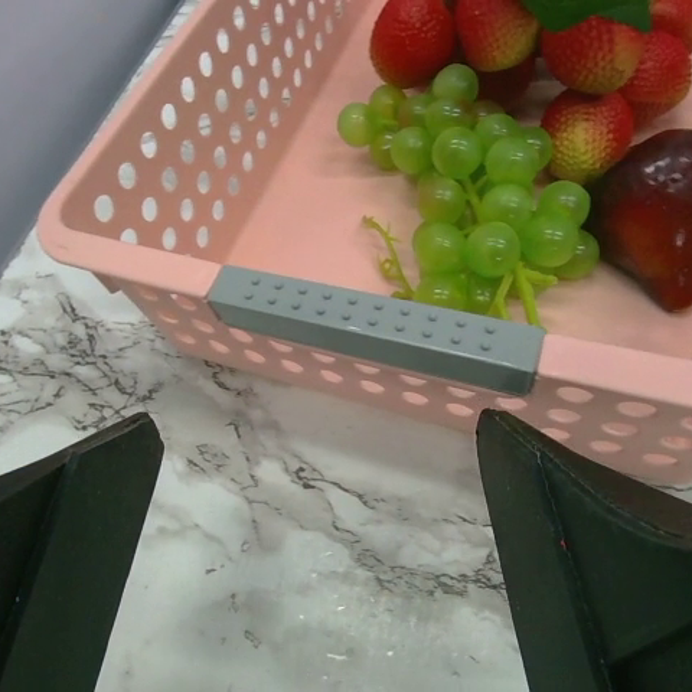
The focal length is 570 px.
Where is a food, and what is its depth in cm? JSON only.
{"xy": [661, 201], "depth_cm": 18.9}
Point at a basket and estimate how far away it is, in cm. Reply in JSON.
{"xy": [215, 202], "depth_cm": 23.9}
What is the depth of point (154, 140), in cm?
19.6
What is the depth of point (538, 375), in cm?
11.8
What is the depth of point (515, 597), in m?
0.121
